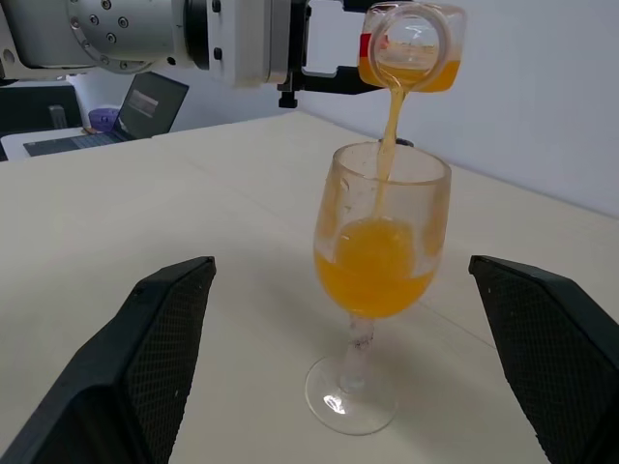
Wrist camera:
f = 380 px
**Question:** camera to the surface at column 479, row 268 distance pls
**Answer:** 10.2cm

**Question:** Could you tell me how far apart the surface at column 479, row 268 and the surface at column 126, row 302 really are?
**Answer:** 8.6cm

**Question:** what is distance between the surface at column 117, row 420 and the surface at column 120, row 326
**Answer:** 1.5cm

